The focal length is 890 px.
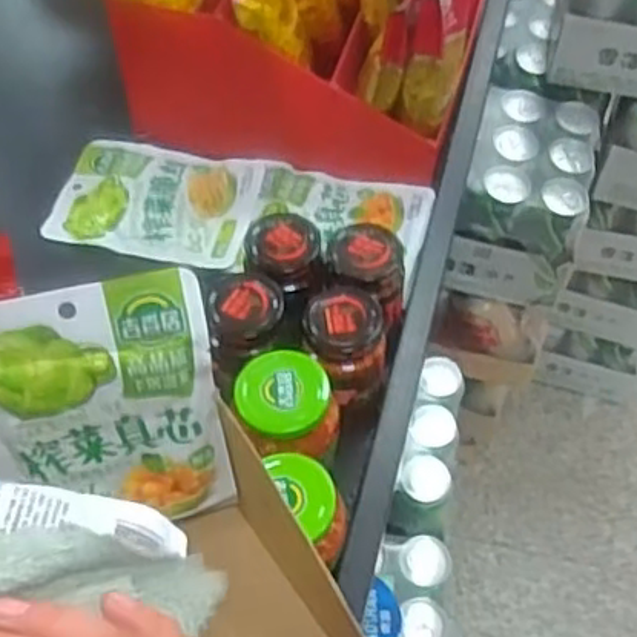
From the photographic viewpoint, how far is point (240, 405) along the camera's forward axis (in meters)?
0.607

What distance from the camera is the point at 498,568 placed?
1.395 m

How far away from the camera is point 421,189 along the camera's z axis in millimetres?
819

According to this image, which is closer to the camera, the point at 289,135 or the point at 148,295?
the point at 148,295

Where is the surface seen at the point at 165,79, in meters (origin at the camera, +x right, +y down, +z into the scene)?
(-0.136, -0.213, 0.802)

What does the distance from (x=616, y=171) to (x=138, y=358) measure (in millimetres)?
806

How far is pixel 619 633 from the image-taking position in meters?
1.332

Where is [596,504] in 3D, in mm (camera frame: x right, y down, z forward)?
(456, 305, 1439)

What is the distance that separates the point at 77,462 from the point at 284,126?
410 millimetres

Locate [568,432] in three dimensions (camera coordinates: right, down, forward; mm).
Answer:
(428, 194, 1502)

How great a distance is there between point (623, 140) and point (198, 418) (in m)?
0.769

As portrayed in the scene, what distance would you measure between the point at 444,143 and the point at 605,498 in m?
0.875

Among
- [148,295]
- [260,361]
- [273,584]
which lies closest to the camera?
[148,295]

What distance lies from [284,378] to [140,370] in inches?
6.36

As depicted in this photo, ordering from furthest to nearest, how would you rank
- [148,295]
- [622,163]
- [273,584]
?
[622,163]
[273,584]
[148,295]

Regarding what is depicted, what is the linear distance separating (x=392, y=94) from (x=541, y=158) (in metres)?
0.309

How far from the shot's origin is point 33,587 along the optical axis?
0.336m

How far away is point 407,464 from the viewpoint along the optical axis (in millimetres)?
995

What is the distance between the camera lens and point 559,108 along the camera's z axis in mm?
1024

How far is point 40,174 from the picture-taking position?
901 millimetres

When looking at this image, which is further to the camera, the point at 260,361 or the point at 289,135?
the point at 289,135

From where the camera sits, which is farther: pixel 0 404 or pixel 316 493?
pixel 316 493

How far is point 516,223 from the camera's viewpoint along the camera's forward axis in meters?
0.966
